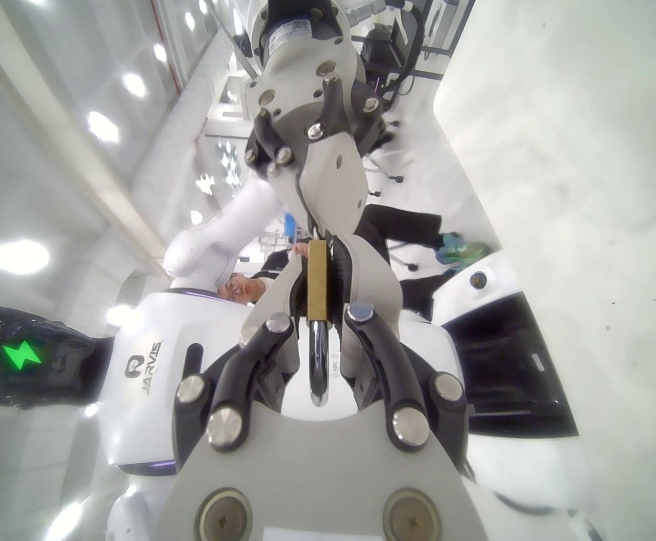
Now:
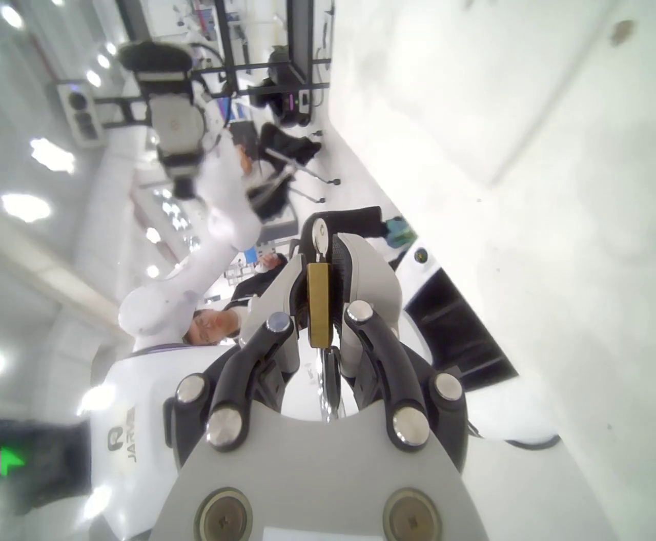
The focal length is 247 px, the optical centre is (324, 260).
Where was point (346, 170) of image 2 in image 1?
[412, 170]
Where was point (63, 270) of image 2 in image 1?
[120, 194]
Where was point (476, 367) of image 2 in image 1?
[496, 412]
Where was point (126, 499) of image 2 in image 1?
[127, 428]
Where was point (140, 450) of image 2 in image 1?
[155, 385]
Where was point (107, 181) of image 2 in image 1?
[179, 122]
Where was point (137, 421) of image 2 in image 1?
[160, 356]
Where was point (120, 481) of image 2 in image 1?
[126, 408]
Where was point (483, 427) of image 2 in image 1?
[482, 473]
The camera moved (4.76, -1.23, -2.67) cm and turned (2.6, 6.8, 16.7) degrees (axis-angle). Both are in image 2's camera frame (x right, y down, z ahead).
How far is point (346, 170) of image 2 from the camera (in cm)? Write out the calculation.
Match in image 1: (412, 170)
Lens distortion: small
Without the rotation = (412, 170) rotated by (-2.6, -6.8, -16.7) degrees = (353, 168)
Disparity in x = 353 - 346 = 7 px, too small to triangulate
Depth ≈ 191.3 cm
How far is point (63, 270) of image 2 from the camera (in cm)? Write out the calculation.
Match in image 1: (120, 194)
Lens distortion: too large to triangulate
Depth ≈ 319.2 cm
